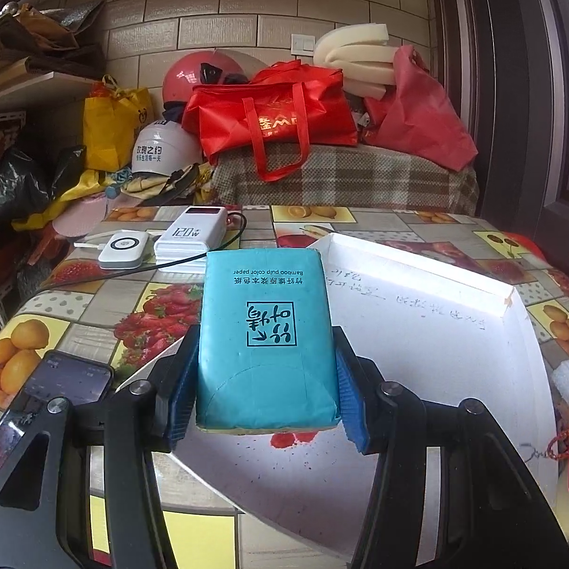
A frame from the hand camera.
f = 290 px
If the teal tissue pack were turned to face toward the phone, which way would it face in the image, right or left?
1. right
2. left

2

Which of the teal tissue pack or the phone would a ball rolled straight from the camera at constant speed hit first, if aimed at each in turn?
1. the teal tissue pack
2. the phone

1

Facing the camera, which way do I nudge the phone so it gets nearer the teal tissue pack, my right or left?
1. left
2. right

1

